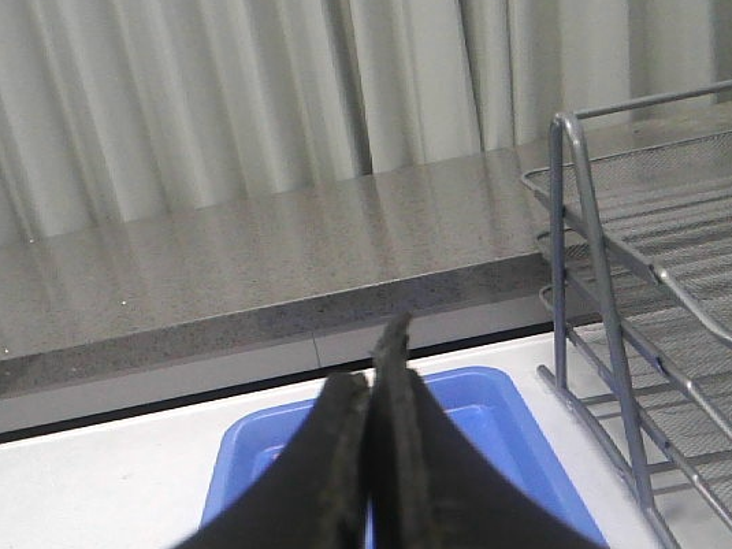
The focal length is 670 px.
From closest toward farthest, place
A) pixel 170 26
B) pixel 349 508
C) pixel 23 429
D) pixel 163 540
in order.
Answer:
pixel 349 508
pixel 163 540
pixel 23 429
pixel 170 26

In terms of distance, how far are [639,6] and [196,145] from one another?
85.9 centimetres

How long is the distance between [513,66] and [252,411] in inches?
33.51

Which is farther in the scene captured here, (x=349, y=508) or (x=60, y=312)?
(x=60, y=312)

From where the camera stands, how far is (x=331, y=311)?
715mm

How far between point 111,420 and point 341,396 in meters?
0.706

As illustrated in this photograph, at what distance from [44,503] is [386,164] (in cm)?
85.6

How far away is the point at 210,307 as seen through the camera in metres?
0.736

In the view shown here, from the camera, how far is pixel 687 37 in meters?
1.247

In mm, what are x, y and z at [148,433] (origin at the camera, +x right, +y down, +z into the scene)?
(-223, 162, 696)

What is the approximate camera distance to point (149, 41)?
1.185 meters

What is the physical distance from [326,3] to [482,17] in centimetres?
28.0

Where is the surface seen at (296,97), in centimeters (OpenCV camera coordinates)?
(-13.1, -33.2, 125.5)

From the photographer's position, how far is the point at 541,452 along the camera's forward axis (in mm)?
496

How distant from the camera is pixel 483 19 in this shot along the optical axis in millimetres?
1199

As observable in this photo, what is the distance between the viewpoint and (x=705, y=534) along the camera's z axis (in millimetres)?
437

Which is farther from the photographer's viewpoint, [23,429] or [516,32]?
[516,32]

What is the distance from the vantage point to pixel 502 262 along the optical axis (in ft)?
2.320

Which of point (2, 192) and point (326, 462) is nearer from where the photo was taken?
point (326, 462)

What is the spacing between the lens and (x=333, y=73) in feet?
3.949

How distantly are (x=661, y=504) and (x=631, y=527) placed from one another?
0.032m

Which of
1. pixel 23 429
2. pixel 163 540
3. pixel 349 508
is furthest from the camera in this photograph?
pixel 23 429

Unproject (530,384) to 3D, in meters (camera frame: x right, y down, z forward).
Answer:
(0.157, 0.104, 0.643)
